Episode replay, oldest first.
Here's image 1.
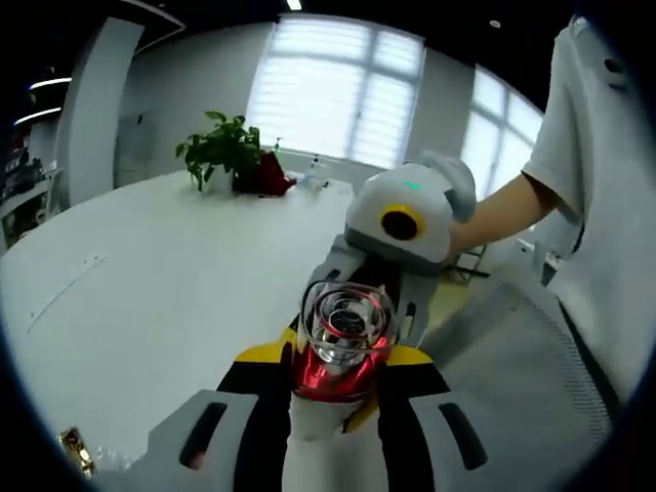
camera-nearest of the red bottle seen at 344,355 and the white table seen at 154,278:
The red bottle.
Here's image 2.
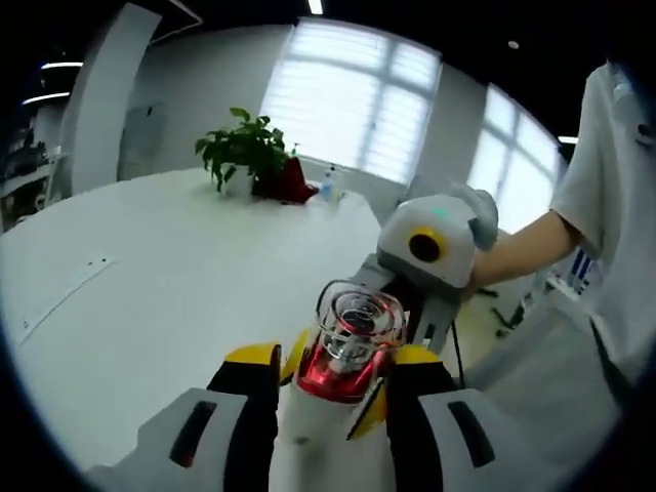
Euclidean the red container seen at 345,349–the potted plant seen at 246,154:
0.74 meters.
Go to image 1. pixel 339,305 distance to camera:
0.09 meters.
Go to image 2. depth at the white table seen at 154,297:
0.23 meters.
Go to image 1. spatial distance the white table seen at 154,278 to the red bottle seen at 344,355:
0.39 meters.
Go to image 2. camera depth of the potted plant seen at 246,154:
0.66 meters.
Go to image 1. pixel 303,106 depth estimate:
1.95 meters.
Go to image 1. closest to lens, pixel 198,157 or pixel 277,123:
Pixel 198,157.
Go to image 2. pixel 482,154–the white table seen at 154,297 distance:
2.97 meters.
